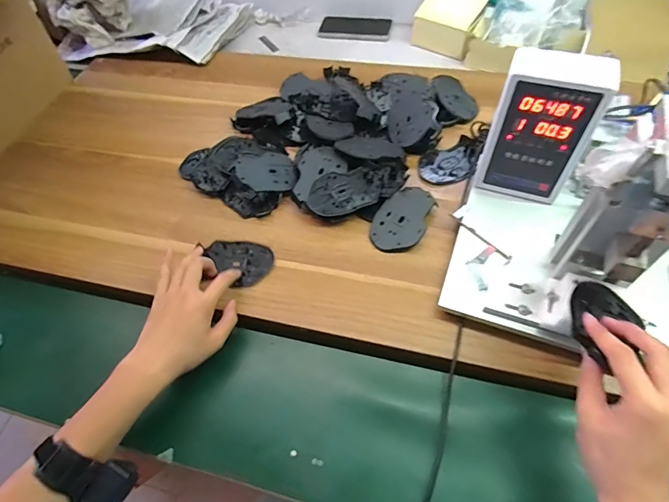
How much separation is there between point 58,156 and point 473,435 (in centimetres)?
79.5

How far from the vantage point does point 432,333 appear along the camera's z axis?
0.509 metres

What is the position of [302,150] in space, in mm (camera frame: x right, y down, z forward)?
(-54, -166, 684)

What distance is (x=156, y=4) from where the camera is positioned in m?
0.981

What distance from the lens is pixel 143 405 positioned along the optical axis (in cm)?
43.5

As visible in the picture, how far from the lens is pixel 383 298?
53.9 centimetres

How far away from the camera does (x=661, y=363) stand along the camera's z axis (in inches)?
13.92

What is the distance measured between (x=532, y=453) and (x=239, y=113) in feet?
2.204

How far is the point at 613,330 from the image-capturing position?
38.8 centimetres

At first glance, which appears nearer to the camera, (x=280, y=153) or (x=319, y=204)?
(x=319, y=204)

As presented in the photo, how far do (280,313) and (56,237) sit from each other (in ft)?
1.248

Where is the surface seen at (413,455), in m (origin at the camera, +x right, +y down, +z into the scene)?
(0.086, 0.224, 0.458)

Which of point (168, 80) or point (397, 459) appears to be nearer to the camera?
point (397, 459)

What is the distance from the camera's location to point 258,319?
53.5 centimetres

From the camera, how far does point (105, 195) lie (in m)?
0.697

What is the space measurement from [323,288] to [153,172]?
0.367m

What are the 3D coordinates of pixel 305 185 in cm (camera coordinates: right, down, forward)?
(-4.4, -9.8, 61.7)

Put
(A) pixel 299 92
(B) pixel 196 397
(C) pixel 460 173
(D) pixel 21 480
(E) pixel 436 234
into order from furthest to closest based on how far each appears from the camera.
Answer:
(A) pixel 299 92 → (C) pixel 460 173 → (E) pixel 436 234 → (B) pixel 196 397 → (D) pixel 21 480

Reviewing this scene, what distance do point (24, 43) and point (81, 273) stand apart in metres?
0.478

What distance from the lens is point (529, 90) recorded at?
480 mm

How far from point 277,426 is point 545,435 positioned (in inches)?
12.38

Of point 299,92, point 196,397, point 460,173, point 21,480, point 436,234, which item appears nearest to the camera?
point 21,480

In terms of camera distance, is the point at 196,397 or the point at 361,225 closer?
the point at 196,397
